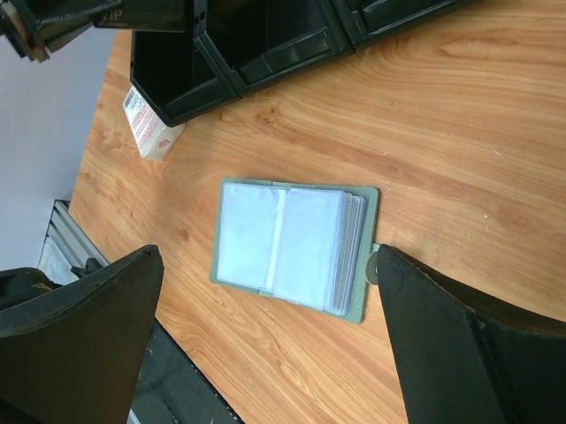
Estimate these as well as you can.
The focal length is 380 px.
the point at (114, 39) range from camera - 618 mm
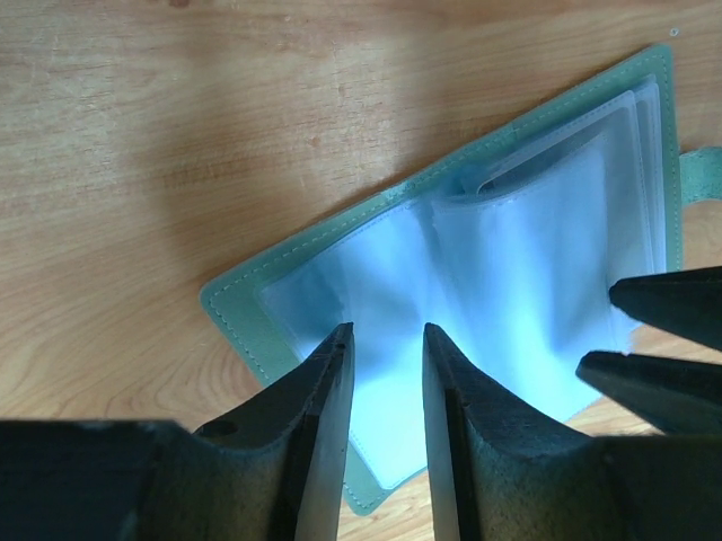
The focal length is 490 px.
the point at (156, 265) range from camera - 130 mm
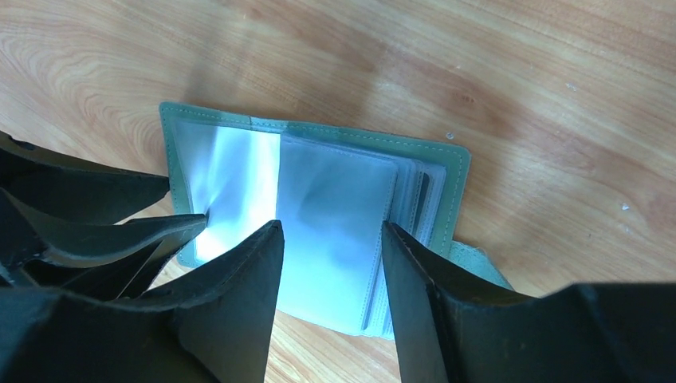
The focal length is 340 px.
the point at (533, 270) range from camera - 145 mm
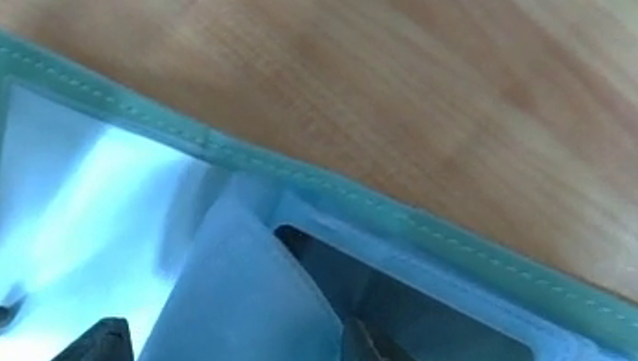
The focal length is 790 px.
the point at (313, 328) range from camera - 152 mm
